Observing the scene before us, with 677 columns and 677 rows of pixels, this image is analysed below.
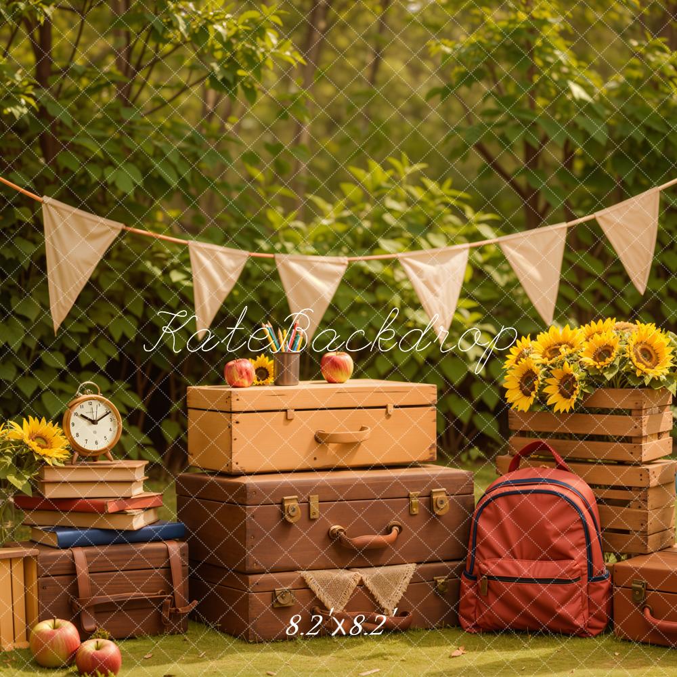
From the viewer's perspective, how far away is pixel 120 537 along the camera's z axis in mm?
6641

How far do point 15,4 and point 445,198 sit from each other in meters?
3.32

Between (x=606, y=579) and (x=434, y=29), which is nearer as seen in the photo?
(x=606, y=579)

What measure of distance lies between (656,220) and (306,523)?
2.04 metres

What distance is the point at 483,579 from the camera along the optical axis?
21.8ft

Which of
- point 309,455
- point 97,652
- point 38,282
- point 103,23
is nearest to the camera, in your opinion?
point 97,652

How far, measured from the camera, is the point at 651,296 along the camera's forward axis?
1255 cm

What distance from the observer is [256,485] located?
21.7ft

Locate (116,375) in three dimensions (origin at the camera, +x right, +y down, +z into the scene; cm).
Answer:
(-121, 20, 1153)

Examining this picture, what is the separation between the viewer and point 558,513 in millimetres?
6551

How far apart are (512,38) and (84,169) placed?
2783mm

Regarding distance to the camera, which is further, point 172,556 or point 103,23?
point 103,23

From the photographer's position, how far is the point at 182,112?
25422 millimetres

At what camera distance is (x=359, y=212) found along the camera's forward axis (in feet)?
40.4

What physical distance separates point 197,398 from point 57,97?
415 centimetres

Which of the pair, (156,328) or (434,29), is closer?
(156,328)

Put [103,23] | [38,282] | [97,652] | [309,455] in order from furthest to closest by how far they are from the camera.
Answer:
[103,23] > [38,282] > [309,455] > [97,652]

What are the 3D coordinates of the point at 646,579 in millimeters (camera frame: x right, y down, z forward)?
(946, 740, 6527)

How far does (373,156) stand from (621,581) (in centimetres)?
1505

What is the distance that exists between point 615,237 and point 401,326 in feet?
12.8

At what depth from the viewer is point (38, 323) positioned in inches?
416

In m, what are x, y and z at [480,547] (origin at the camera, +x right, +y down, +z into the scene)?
(0.45, 0.67, 6.77)

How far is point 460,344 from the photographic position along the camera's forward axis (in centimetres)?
1181
